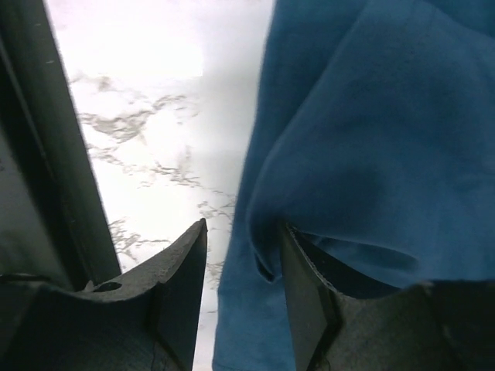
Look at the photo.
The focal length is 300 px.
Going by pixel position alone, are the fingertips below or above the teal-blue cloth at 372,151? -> below
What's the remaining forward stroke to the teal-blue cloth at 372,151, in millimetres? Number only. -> 22
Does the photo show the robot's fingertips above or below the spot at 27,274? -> above
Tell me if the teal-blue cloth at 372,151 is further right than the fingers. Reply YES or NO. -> YES
